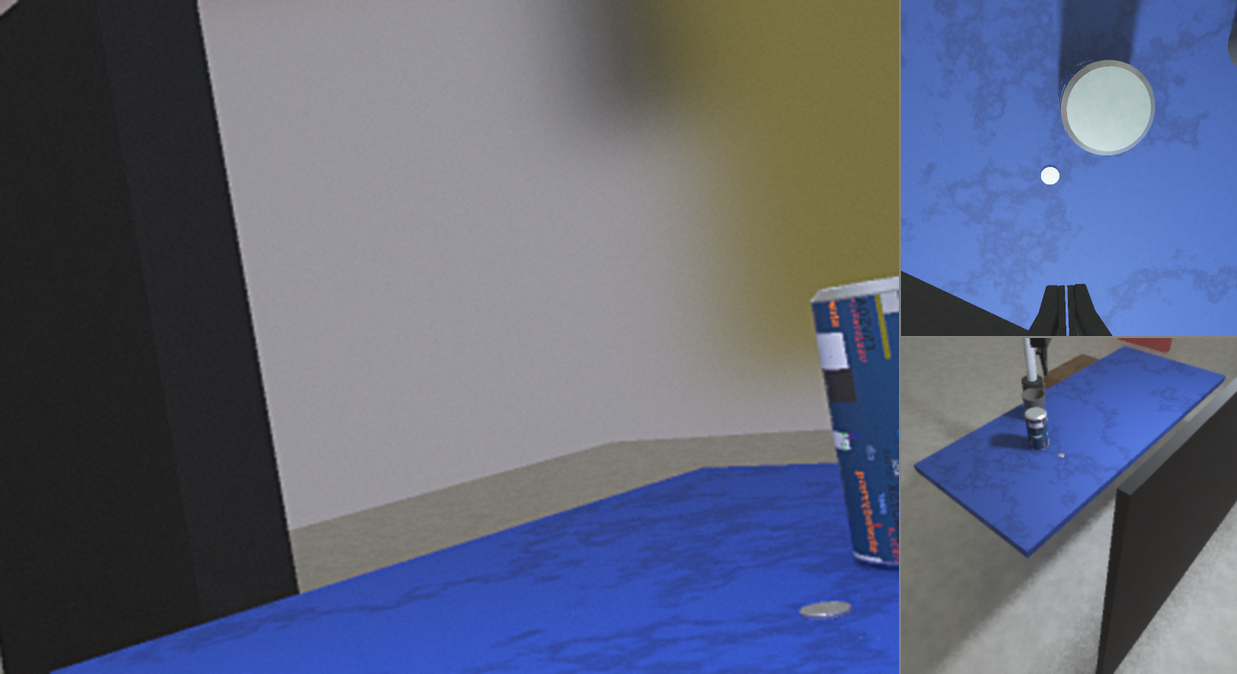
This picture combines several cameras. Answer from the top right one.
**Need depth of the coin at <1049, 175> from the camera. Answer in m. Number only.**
0.394

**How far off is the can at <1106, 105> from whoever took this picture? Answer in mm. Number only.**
257

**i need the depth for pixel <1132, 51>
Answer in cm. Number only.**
36.6

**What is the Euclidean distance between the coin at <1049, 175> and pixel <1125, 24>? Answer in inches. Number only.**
6.5

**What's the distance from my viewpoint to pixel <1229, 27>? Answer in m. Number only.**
0.363

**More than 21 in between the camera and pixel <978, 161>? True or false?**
false

